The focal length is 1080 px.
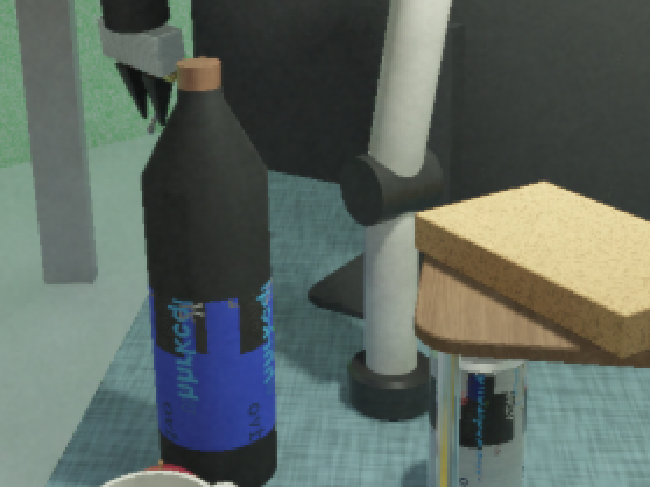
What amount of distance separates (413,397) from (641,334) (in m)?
0.404

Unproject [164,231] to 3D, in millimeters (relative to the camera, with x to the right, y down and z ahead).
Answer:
(-108, -8, 719)

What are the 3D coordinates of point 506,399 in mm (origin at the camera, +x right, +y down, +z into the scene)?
(118, 101, 728)

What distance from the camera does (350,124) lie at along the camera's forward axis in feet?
3.546

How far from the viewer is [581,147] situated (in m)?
0.958

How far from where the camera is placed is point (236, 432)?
773 mm

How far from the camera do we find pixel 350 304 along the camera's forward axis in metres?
1.062

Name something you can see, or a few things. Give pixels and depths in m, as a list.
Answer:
- can [485, 436]: 0.734 m
- box [592, 266]: 0.525 m
- bottle [210, 287]: 0.726 m

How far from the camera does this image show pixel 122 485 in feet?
2.126

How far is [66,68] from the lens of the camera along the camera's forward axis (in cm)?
263.2

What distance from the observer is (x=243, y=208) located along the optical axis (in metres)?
0.716

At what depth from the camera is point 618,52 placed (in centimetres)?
91.1
